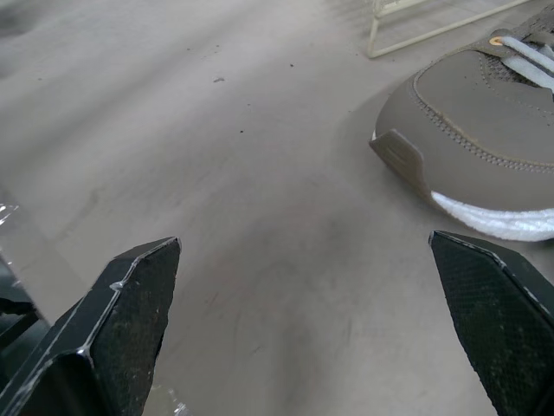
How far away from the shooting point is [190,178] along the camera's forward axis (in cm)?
18.6

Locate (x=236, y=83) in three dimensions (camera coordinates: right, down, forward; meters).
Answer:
(-0.027, -0.085, 0.226)

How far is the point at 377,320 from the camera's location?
13.8 centimetres

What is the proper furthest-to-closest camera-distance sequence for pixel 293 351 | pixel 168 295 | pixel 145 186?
pixel 145 186 → pixel 293 351 → pixel 168 295

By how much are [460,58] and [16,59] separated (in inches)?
12.91

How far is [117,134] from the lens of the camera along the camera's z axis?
0.693 ft

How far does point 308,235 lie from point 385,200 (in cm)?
4.2

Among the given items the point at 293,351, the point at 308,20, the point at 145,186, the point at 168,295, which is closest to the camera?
the point at 168,295

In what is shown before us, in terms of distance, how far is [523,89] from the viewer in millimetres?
148

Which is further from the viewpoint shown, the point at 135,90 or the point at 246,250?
the point at 135,90

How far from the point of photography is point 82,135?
214 mm

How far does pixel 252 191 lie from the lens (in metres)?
0.178

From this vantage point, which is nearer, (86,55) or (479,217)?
(479,217)

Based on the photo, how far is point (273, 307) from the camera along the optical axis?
144mm

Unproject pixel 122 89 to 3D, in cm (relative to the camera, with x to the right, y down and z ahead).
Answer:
(-10.9, -8.5, 23.6)

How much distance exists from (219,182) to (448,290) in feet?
0.414

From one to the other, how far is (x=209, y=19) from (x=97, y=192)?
0.177 meters

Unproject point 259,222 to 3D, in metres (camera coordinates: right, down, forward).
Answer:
(-0.009, 0.006, 0.168)

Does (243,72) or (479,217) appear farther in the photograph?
(243,72)

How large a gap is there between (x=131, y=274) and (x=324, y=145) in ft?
0.464

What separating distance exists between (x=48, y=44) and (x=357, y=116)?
27.1 centimetres

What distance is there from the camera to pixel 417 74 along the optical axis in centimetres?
17.1

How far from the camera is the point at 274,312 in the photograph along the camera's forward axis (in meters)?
0.143
